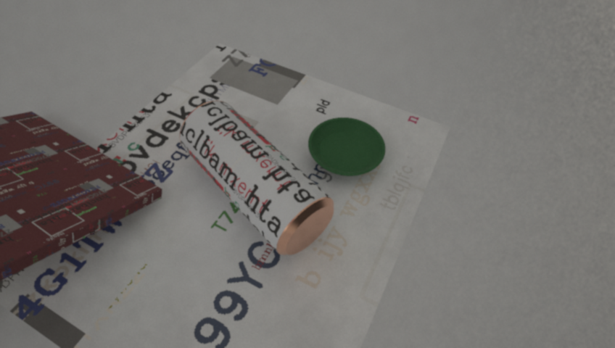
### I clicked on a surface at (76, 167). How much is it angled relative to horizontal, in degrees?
26 degrees

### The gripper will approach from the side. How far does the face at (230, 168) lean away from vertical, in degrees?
48 degrees

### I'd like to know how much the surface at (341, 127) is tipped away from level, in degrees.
40 degrees

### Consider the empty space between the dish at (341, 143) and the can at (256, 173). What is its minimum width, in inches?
1.1 inches

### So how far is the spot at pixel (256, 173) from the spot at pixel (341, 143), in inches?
4.4 inches

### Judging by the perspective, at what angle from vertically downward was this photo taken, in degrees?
37 degrees

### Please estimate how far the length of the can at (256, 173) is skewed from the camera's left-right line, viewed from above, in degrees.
48 degrees

